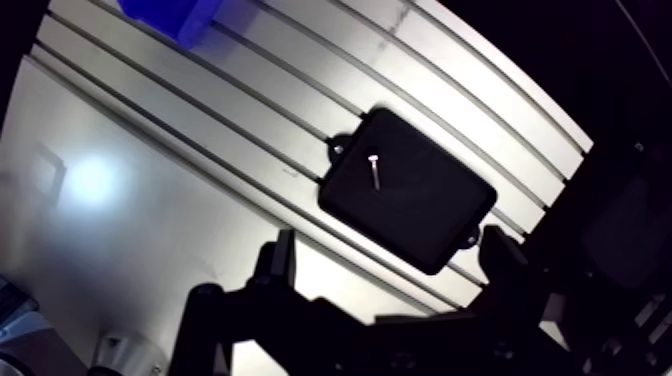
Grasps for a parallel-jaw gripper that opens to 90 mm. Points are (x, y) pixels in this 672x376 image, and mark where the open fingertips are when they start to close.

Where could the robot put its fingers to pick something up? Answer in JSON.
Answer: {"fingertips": [[438, 161], [451, 143]]}

